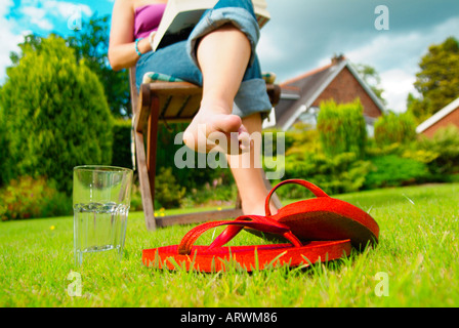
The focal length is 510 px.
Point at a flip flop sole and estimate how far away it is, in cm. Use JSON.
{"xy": [245, 256], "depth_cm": 59.9}
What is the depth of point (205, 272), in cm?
62.1
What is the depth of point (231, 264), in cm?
59.7
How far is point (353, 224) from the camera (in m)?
0.635
